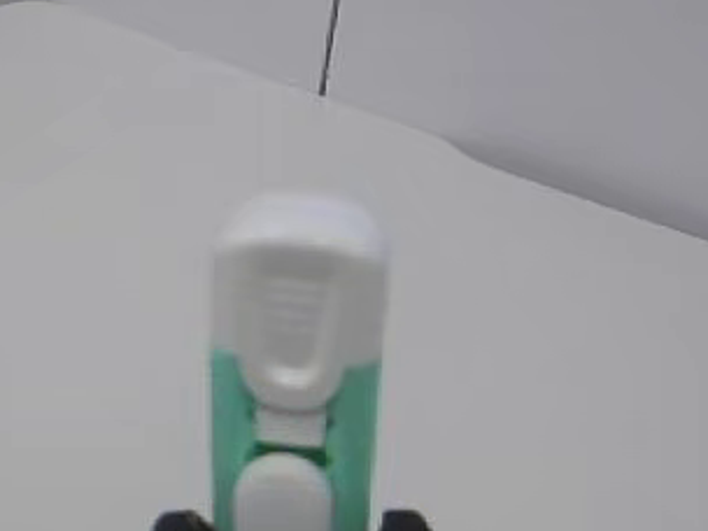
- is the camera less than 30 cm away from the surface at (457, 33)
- no
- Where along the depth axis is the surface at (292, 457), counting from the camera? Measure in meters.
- approximately 0.102 m
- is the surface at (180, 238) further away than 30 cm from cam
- yes
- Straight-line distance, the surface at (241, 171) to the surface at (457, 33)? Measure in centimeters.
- approximately 19.7 cm
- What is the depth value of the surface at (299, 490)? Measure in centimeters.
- approximately 10.1 cm
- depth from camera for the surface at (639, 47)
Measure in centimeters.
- approximately 77.3 cm
